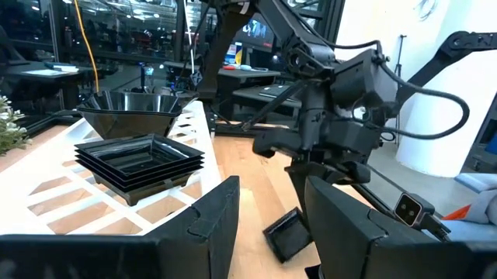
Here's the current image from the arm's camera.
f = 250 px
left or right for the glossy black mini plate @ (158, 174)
left
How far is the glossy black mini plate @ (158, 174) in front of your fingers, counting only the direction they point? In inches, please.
1.8
